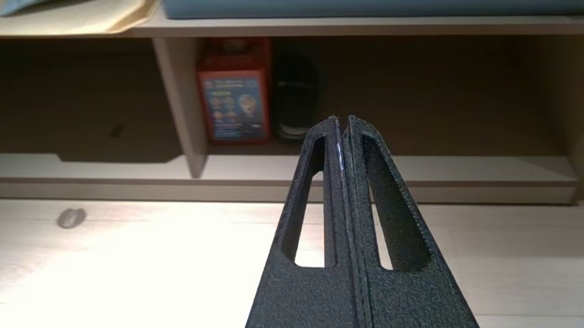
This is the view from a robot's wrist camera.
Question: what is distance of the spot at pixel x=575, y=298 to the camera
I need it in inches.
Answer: 32.3 inches.

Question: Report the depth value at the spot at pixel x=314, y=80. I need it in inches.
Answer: Around 43.8 inches.

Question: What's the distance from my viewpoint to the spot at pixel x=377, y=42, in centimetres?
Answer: Around 124.8 centimetres.

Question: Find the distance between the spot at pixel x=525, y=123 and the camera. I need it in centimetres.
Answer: The camera is 102.9 centimetres from the spot at pixel x=525, y=123.

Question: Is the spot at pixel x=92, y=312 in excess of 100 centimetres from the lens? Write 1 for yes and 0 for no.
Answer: 0

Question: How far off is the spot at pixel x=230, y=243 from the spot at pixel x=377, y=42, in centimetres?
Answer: About 68.7 centimetres apart.

